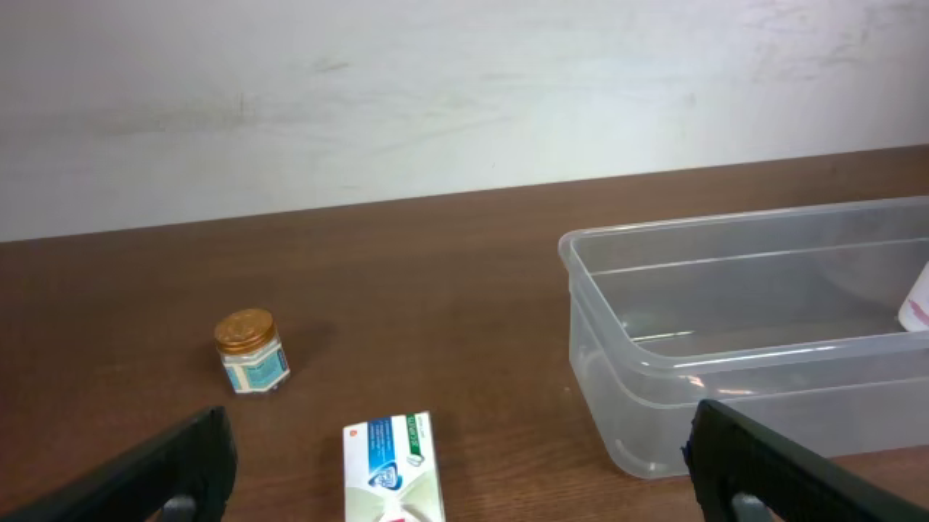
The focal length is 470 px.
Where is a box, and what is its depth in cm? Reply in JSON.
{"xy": [392, 470], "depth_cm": 24.9}
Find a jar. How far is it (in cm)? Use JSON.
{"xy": [250, 347], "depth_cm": 31.7}
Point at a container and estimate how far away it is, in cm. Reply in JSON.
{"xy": [733, 306], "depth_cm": 34.2}
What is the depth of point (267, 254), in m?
0.516
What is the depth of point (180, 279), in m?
0.480
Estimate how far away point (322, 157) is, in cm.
59.3
